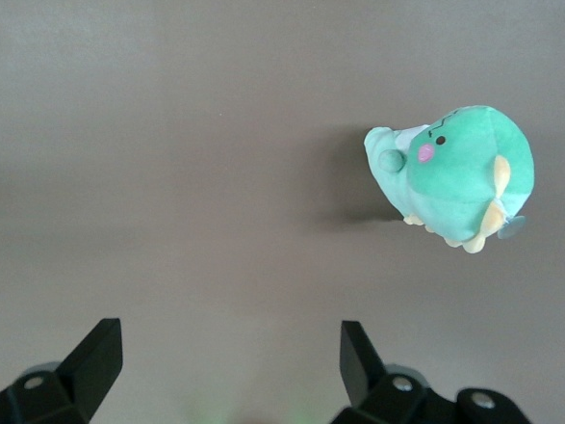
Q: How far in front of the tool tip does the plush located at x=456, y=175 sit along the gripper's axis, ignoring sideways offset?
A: 159 millimetres more.
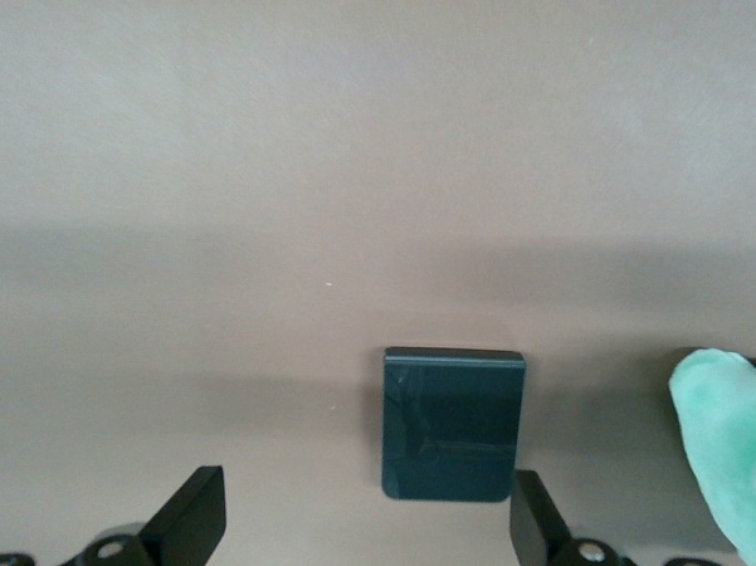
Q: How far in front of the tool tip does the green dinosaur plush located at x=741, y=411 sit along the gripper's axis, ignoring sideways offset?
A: 44 millimetres more.
